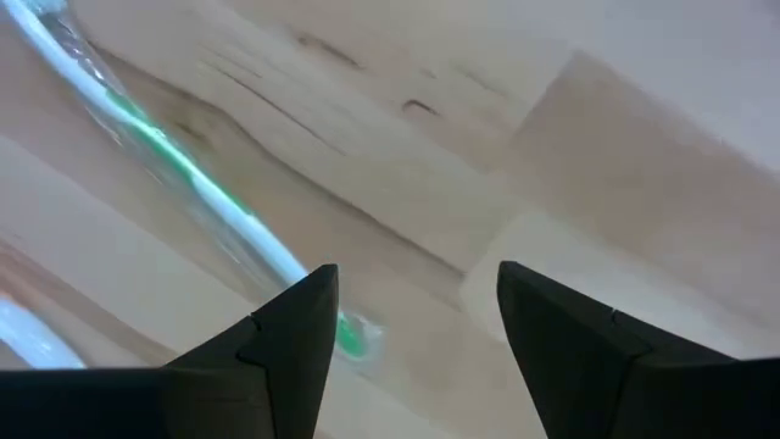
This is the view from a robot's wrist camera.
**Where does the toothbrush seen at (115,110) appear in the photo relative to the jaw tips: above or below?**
In the photo, the toothbrush seen at (115,110) is above the jaw tips.

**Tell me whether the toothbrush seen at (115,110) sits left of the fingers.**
yep

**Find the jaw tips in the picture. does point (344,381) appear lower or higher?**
In the picture, point (344,381) appears lower than the jaw tips.

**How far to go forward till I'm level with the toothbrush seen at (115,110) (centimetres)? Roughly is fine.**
5 cm along the approach axis.

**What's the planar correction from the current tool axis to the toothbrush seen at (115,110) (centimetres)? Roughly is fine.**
Move 11 cm left and 4 cm up.

